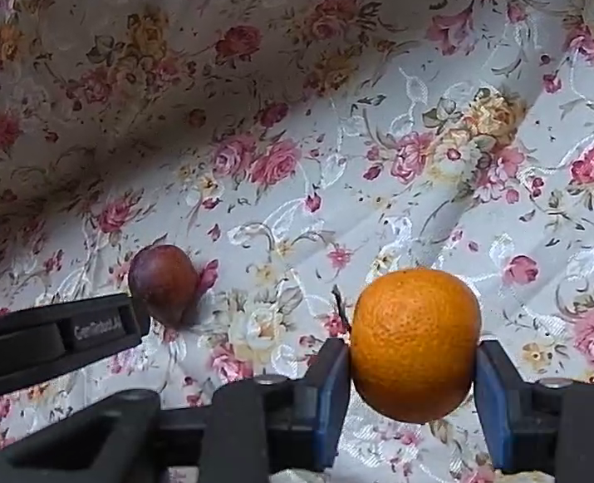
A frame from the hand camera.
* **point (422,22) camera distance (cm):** 30.6
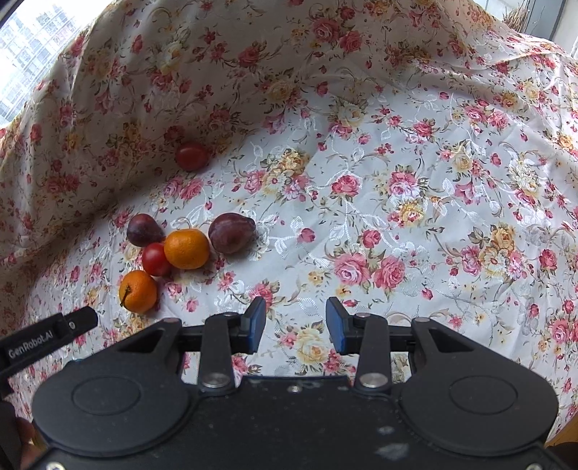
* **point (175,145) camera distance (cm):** 28.3
